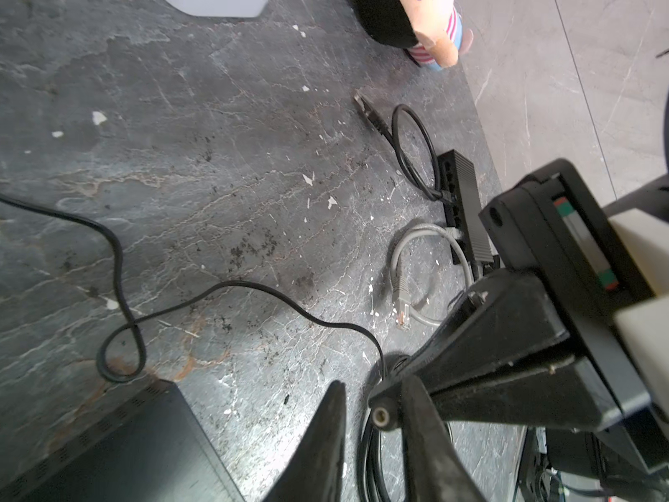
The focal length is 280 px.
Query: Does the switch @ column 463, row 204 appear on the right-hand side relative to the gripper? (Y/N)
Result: Y
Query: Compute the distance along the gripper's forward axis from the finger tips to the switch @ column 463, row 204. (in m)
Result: 0.271 m
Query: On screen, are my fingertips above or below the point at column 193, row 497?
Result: above
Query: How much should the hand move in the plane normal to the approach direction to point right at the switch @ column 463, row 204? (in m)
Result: right 0.118 m / down 0.035 m
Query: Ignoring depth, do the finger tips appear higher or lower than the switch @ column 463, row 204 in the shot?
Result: lower
